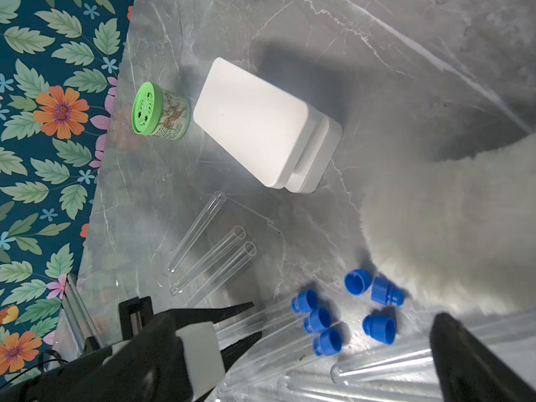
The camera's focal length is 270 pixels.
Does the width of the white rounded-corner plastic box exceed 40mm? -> yes
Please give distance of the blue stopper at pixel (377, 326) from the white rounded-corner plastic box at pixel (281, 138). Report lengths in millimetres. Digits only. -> 139
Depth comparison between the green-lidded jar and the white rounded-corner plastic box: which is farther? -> green-lidded jar
